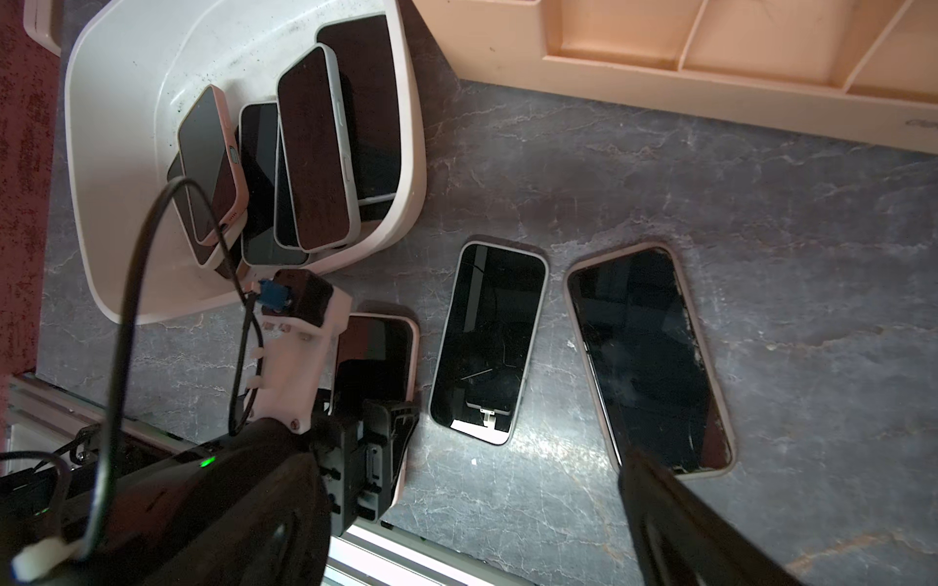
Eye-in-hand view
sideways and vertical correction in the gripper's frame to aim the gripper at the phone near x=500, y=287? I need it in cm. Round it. Right: 3 cm; down: 3 cm.
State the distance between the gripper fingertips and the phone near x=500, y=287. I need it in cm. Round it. ~19 cm.
